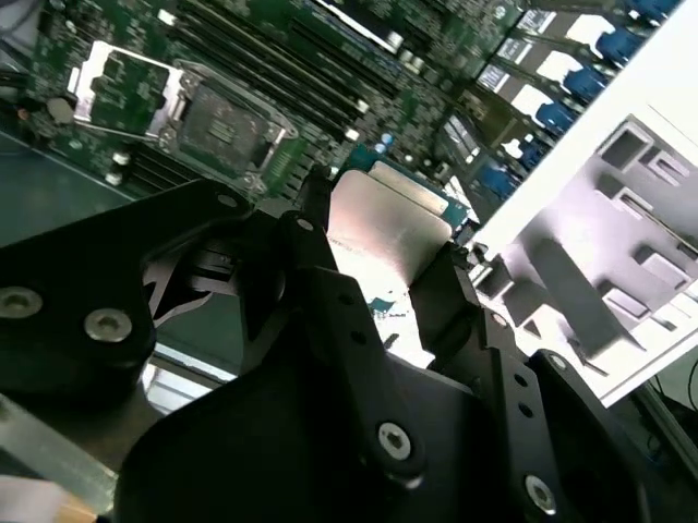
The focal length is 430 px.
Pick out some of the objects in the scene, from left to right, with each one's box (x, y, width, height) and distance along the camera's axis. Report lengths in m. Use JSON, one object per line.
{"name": "green circuit board", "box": [24, 0, 497, 198], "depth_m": 0.328}
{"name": "black memory slot", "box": [181, 1, 178, 116], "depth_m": 0.299}
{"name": "black memory slot", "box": [290, 20, 109, 78], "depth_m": 0.309}
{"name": "blue connector", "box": [478, 165, 40, 35], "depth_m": 0.234}
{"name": "blue connector", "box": [518, 139, 32, 32], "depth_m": 0.226}
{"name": "blue connector", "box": [535, 101, 42, 36], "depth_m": 0.210}
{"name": "blue connector", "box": [563, 66, 46, 38], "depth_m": 0.206}
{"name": "blue connector", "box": [595, 27, 47, 38], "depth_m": 0.198}

